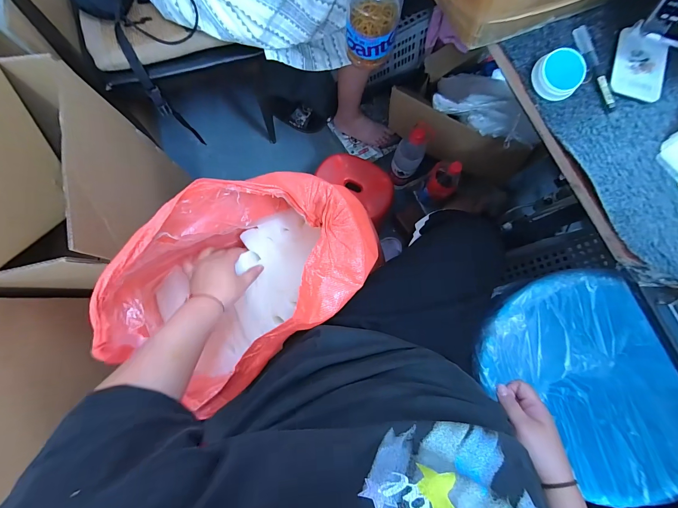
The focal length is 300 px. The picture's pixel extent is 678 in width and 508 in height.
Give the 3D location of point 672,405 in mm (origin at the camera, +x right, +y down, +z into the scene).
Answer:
(535, 244, 488)

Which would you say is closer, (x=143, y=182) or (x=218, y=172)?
(x=143, y=182)

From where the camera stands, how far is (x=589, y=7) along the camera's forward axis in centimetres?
44.3

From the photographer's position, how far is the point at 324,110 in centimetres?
115.3

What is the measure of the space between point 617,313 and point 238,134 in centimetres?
114.4

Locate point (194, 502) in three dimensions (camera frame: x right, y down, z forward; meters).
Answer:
(-0.090, 0.154, 0.188)

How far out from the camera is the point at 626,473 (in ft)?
1.528

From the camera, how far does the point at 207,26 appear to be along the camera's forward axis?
2.168 feet

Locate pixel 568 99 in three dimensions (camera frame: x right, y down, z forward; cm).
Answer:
(32.0, -21.6, 42.5)

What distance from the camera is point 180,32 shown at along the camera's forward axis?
0.713m

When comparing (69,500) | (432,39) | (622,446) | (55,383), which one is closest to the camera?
(69,500)

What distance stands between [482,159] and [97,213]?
0.937 meters

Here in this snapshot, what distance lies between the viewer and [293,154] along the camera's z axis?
113.5 centimetres

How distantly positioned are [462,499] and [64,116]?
77.1 centimetres

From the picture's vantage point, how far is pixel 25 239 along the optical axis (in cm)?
52.6

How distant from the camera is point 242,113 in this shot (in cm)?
113.7

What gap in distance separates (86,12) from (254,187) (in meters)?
0.658

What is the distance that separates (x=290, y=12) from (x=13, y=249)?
710 mm

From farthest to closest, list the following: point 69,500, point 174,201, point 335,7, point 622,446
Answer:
point 335,7 > point 622,446 > point 174,201 > point 69,500

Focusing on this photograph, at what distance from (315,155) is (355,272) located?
2.535 feet

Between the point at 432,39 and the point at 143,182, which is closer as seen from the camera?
the point at 143,182

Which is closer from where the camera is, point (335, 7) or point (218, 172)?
point (335, 7)

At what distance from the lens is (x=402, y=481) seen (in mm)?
220
